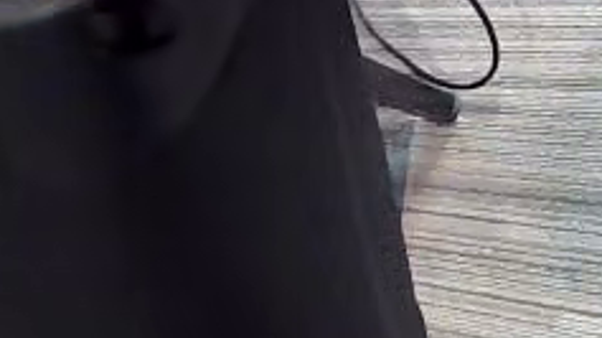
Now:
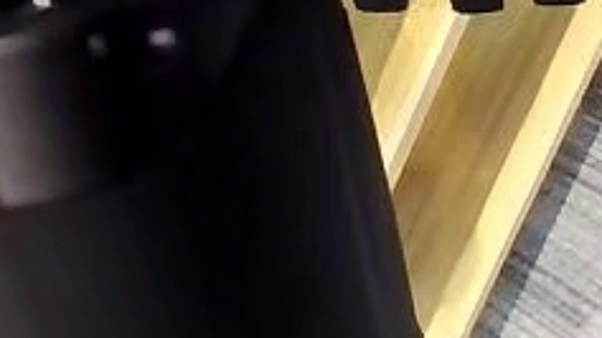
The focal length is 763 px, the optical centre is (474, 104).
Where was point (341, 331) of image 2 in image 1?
on the gripper
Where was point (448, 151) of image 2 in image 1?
out of view
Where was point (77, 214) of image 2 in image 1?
on the gripper
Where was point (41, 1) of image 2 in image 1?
on the gripper
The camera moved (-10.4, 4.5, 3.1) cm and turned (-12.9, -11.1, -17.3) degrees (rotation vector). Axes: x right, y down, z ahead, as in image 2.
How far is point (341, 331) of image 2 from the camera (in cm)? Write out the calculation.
Same point in image 1: it moves with the camera, so can't triangulate
Depth by eye ~ 6.0 cm
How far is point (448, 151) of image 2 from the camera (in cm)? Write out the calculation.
Same point in image 1: out of view, so can't triangulate
Depth by eye ~ 59.8 cm
